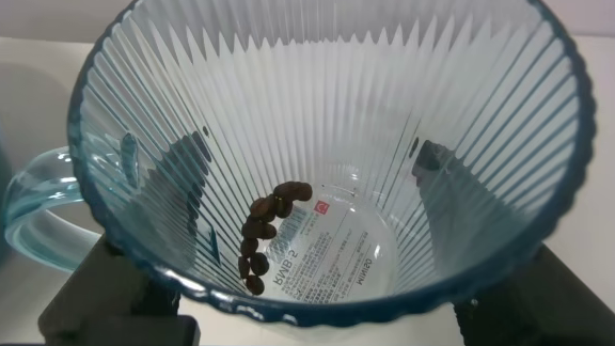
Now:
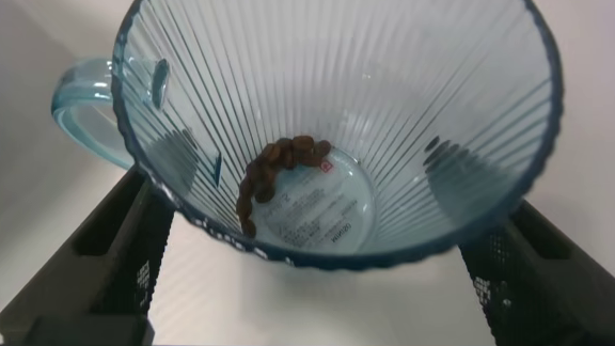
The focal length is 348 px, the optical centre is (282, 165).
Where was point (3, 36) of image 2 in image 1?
[44, 106]
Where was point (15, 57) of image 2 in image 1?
[54, 124]
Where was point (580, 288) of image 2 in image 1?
on the gripper
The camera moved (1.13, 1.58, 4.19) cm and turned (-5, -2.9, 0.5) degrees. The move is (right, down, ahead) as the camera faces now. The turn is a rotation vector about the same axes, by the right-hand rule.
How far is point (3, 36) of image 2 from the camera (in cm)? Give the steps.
Same point in image 1: (44, 106)
Lens distortion: small
Without the rotation = (44, 106) rotated by (5, 2.9, -0.5) degrees = (64, 79)
Disparity in x = 64 - 3 = 61 px
Pixels from centre = 64 - 282 = -218 px
Depth = (focal length · move right - pixels from centre · move ahead) / disparity = (348 · 1.13 - (-218) · 4.19) / 61 = (393.24 - (-913.42)) / 61 = 1306.66 / 61 = 21.4 cm
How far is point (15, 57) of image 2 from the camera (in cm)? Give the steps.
Same point in image 1: (54, 124)
Lens distortion: small
Without the rotation = (54, 124) rotated by (5, 2.9, -0.5) degrees = (75, 96)
Disparity in x = 75 - 15 = 60 px
Pixels from centre = 75 - 282 = -207 px
Depth = (focal length · move right - pixels from centre · move ahead) / disparity = (348 · 1.13 - (-207) · 4.19) / 60 = (393.24 - (-867.33)) / 60 = 1260.57 / 60 = 21.0 cm
